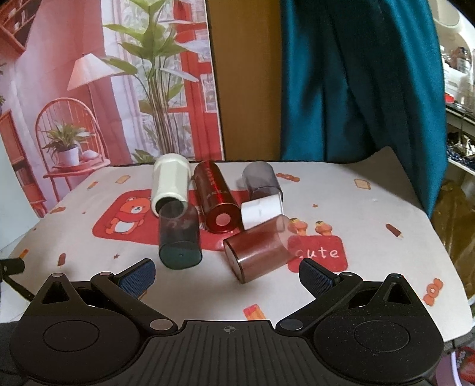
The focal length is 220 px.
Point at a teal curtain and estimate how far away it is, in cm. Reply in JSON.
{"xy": [362, 83], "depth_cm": 34.3}
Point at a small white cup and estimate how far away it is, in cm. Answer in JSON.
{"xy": [261, 209], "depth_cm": 34.2}
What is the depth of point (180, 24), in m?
0.539
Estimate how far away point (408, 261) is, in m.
0.268
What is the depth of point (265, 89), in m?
0.542
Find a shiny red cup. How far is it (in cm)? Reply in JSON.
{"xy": [215, 197], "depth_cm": 36.9}
